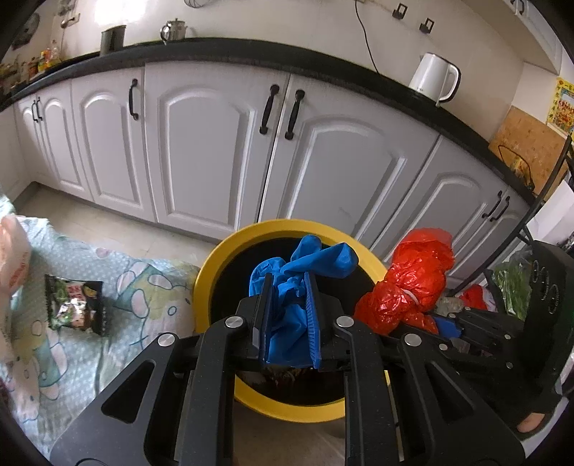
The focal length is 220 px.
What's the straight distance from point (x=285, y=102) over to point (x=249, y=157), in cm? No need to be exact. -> approx. 17 centimetres
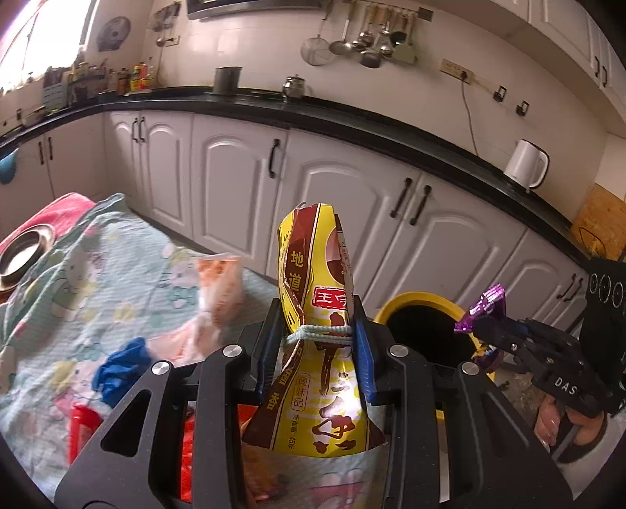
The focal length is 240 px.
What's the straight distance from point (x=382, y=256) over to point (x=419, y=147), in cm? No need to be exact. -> approx. 36 centimetres
